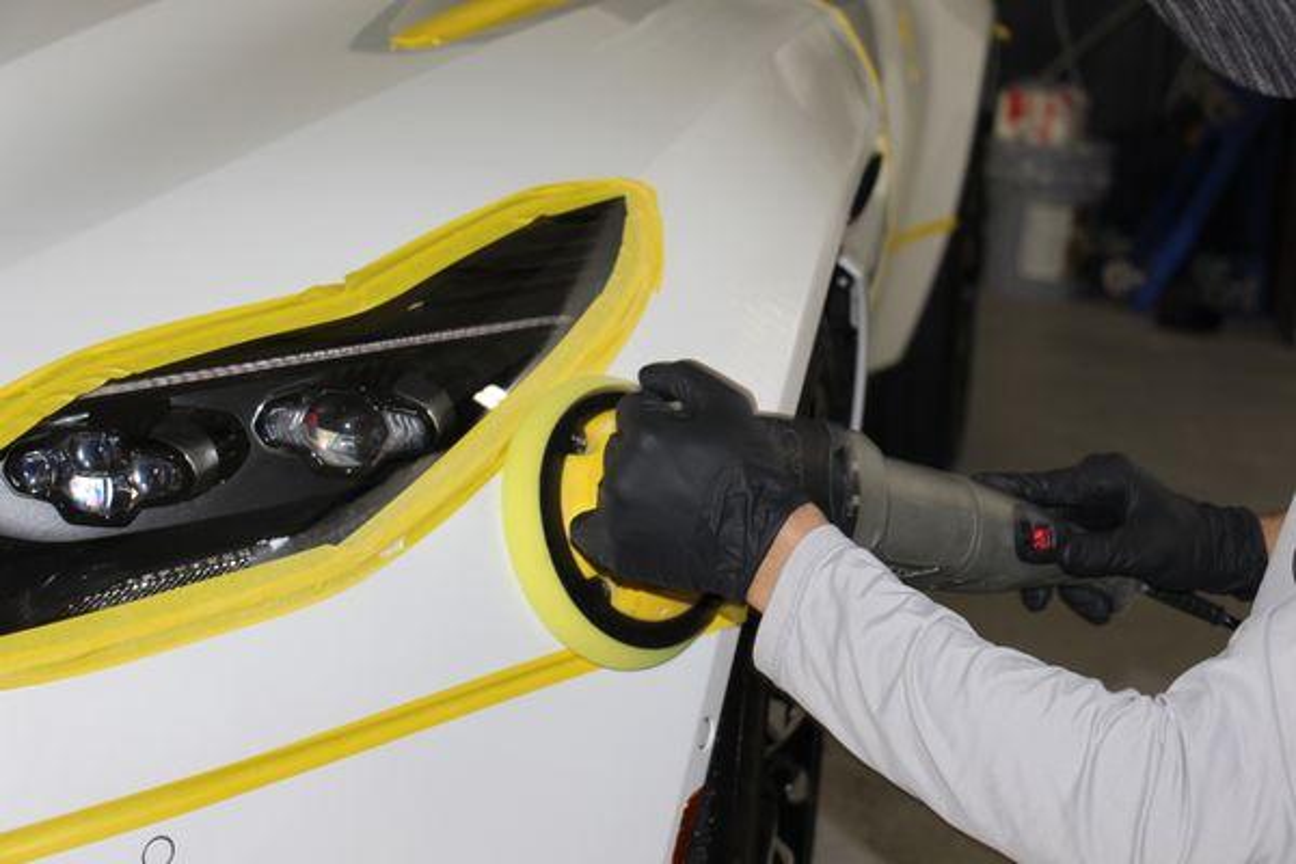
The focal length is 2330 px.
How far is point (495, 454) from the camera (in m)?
1.224
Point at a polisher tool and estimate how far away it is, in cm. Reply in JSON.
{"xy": [834, 482], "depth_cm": 132.2}
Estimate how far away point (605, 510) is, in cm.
123.4
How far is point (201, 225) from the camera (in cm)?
122.1
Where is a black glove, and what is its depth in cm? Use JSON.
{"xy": [1143, 528], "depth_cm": 151.8}
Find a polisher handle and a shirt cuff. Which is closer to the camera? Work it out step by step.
Polisher handle: pixel (929, 517), depth: about 138.0 cm
Shirt cuff: pixel (793, 595), depth: about 124.5 cm
Depths: 124.5 < 138.0
Answer: shirt cuff
